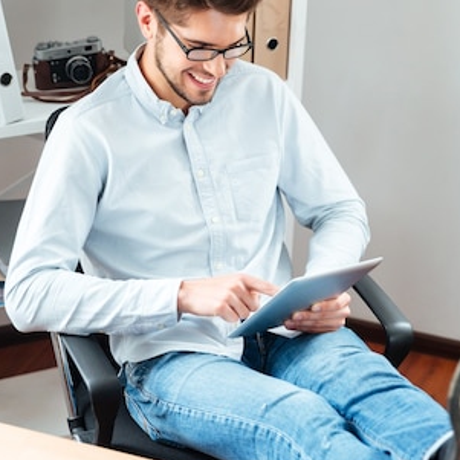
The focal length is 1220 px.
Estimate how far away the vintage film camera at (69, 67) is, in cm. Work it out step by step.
Opposite edges: (31, 68), (107, 60)
Real span ≈ 16.0 cm
Span in the image = √((107 − 31)² + (68 − 60)²) = 76 px
Distance = focal length × real span / span in the image = 1220 × 16.0 / 76 = 256.8 cm
